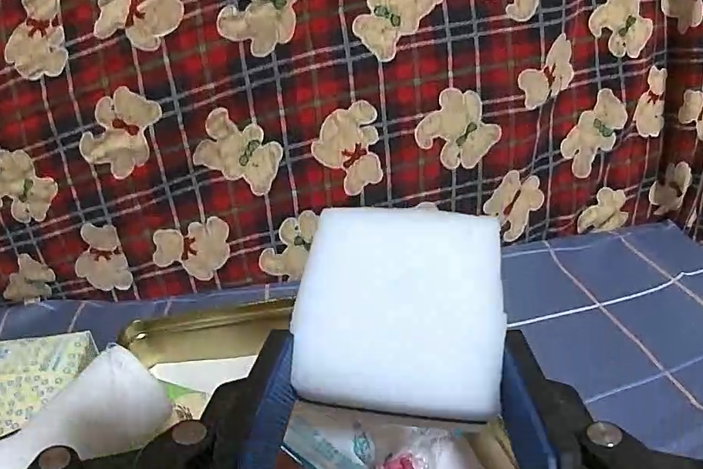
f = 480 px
| the white foam block @ (397, 312) real width | 5 cm |
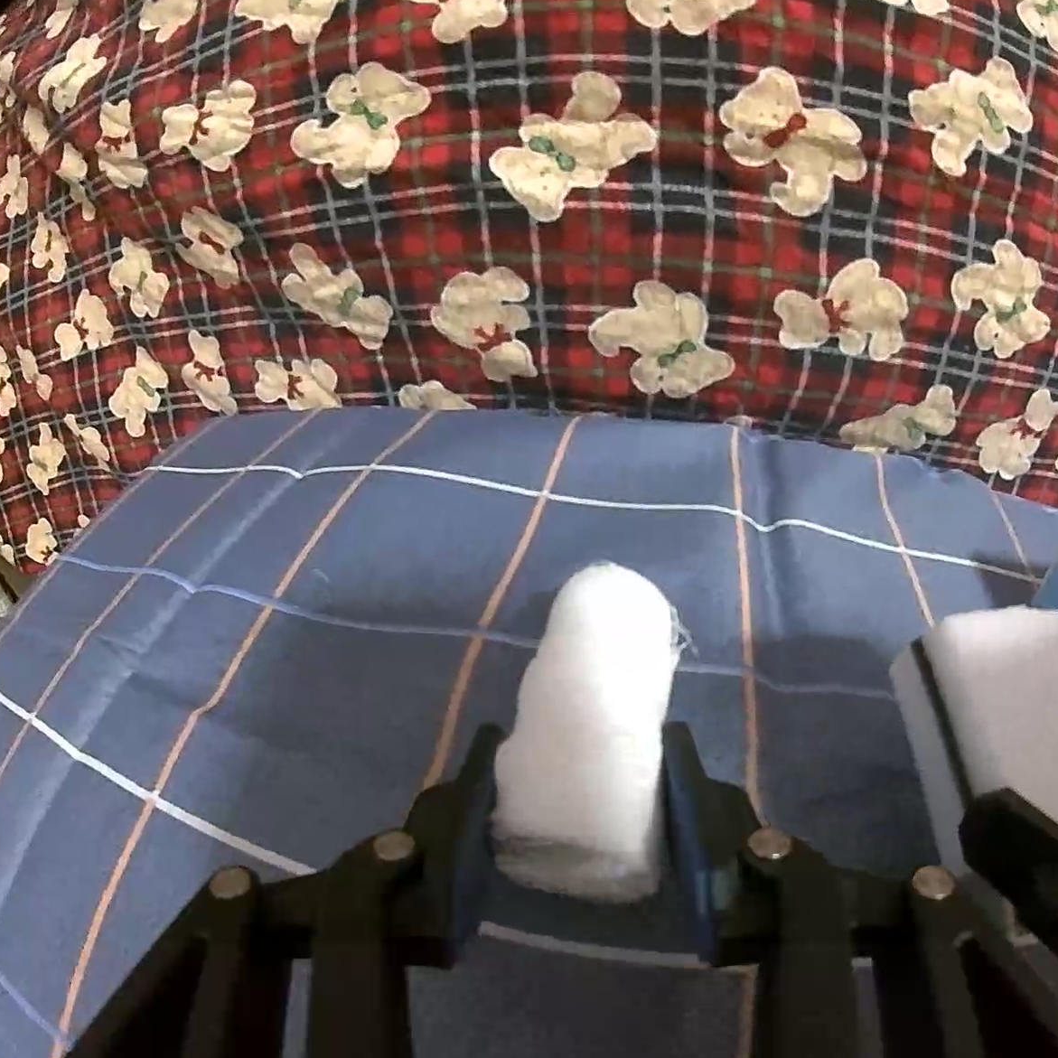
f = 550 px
| the white soft roll @ (579, 763) real width | 3 cm |
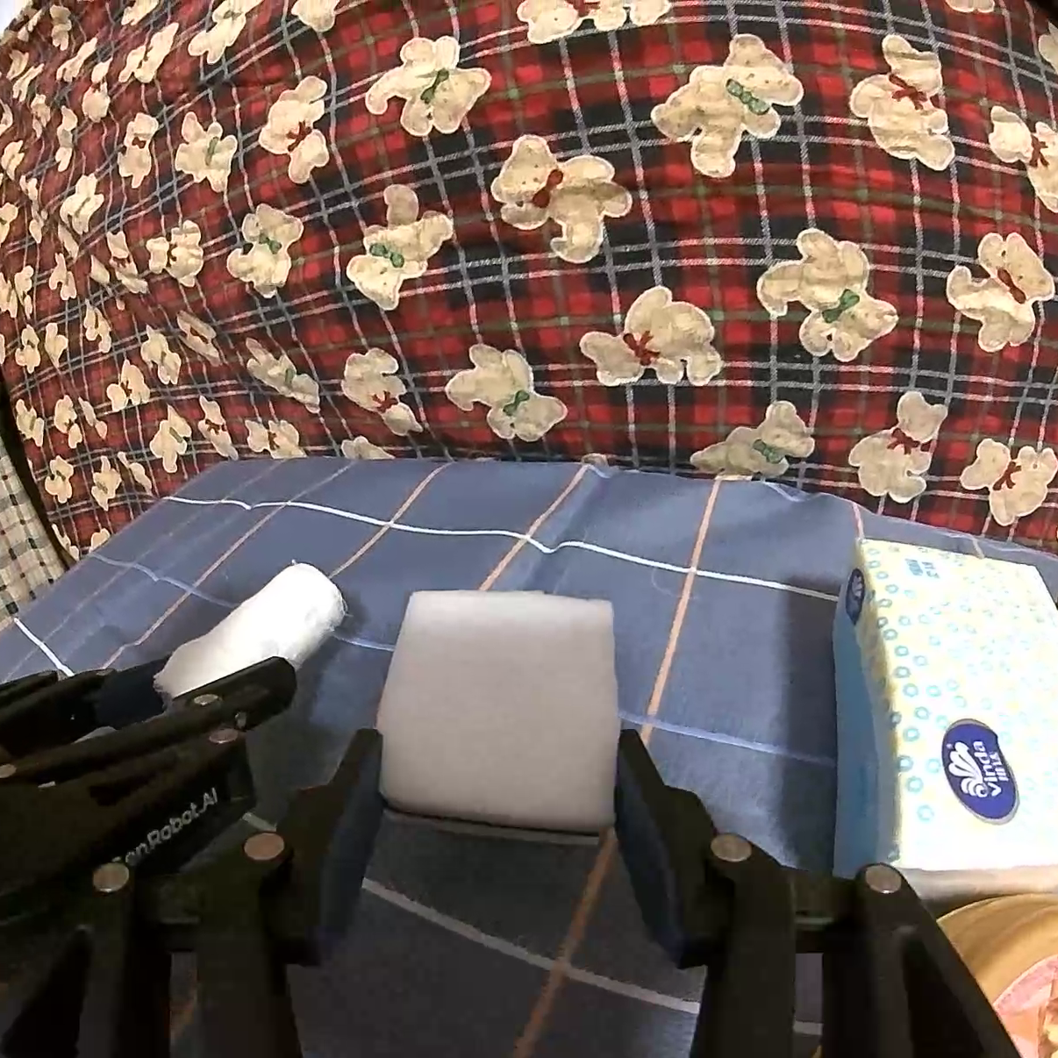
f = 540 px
| the white rectangular foam sponge block @ (498, 705) real width | 5 cm |
